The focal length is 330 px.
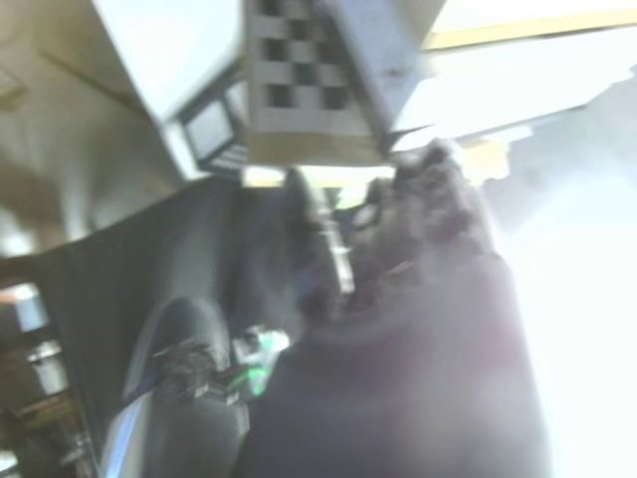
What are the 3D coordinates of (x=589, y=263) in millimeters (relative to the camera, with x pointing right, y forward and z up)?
(250, 327, -9)

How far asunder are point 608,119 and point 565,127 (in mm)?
38

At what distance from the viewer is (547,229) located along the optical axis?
1.185ft

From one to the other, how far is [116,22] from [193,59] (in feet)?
0.285

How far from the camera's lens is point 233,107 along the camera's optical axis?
422mm

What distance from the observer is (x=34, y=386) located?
1623 millimetres

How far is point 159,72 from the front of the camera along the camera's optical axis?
393 millimetres

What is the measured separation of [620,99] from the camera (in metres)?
0.266

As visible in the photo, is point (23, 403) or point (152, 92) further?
point (23, 403)

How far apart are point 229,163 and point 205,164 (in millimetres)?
34

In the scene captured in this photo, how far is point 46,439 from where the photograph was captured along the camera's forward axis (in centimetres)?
152.1

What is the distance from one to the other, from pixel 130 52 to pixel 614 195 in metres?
0.506

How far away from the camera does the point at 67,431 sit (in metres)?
1.575

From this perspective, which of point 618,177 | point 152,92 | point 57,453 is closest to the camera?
point 618,177

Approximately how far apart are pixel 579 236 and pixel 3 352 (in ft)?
7.779

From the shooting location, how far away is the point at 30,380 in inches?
63.79

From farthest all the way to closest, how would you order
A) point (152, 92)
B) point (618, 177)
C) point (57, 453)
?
point (57, 453) > point (152, 92) > point (618, 177)

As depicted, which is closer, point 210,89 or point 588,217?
point 588,217

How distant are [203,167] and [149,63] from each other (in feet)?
0.438

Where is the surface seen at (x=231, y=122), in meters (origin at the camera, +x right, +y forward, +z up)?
(-0.142, 0.427, 0.171)

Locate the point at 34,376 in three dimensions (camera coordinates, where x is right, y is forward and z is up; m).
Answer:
(-1.573, 1.639, -0.630)

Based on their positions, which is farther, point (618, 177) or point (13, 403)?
point (13, 403)

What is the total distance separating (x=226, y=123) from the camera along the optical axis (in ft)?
1.410
